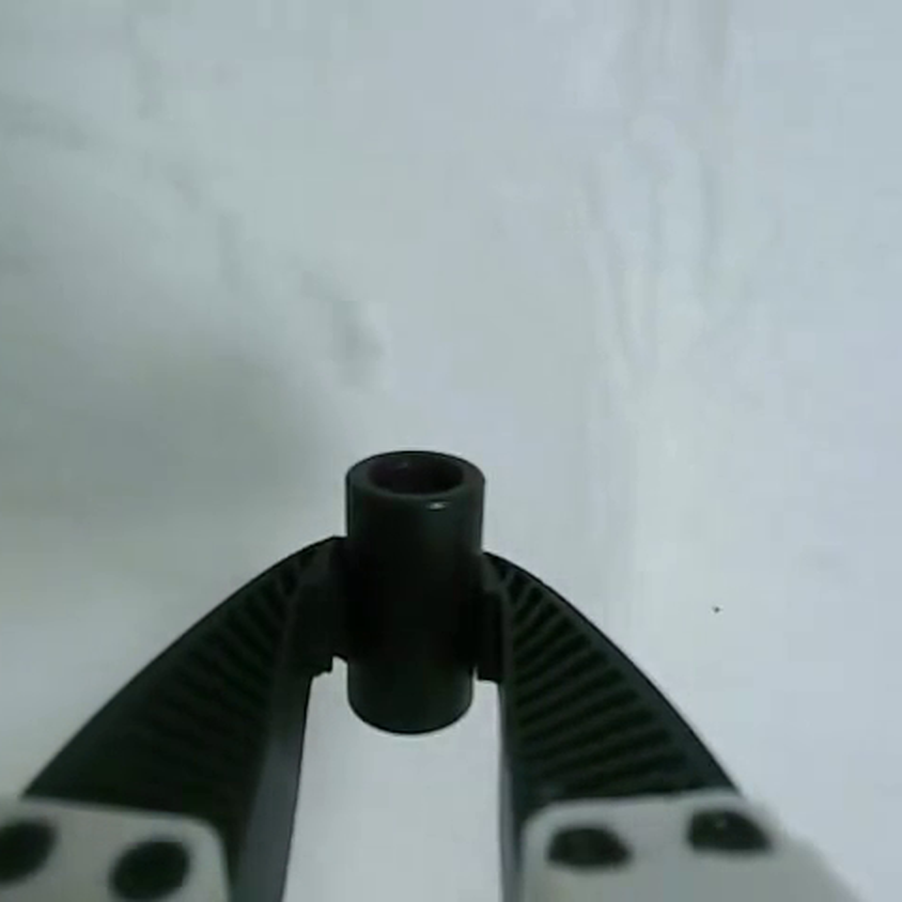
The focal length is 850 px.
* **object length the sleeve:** 4.2 centimetres
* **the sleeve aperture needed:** 2.0 centimetres
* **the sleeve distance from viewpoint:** 11.4 centimetres
